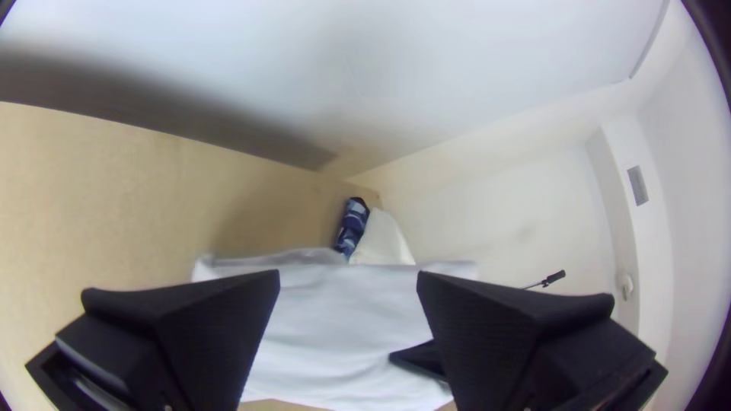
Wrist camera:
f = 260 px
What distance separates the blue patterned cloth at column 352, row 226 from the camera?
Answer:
Its depth is about 52.6 cm.
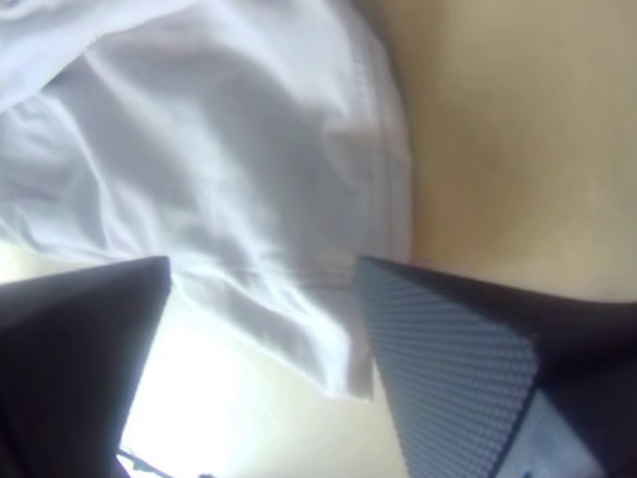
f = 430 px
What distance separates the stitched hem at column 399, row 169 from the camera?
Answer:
Its depth is about 15.9 cm.
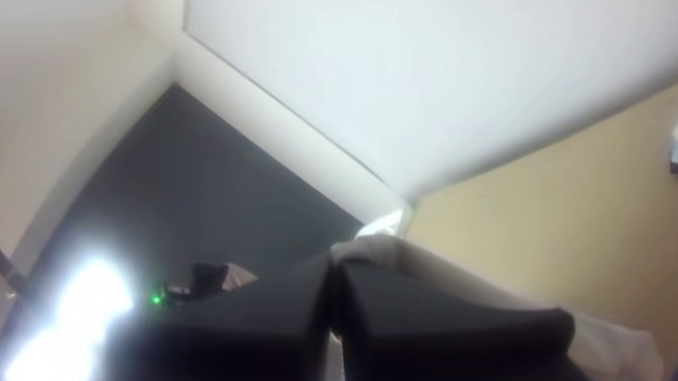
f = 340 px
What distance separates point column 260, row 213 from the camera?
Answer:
Its depth is about 197.2 cm.
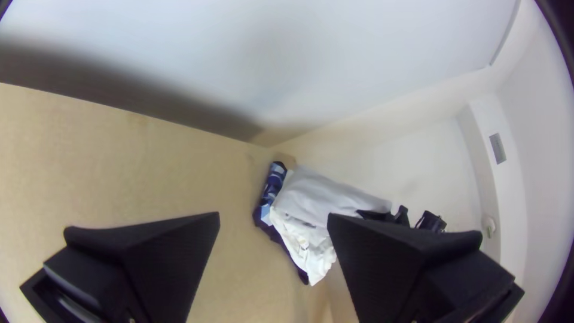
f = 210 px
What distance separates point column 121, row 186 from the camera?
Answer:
Its depth is about 23.5 cm.
